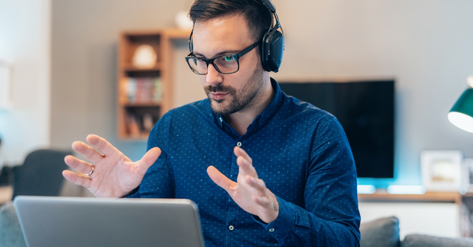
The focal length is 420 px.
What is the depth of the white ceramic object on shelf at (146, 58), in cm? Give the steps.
Endpoints: (132, 57), (157, 57)
Actual span ≈ 22.2 cm
Span in pixels = 157 − 132 = 25 px
Distance = focal length × actual span / span in pixels = 420 × 22.2 / 25 = 373.0 cm
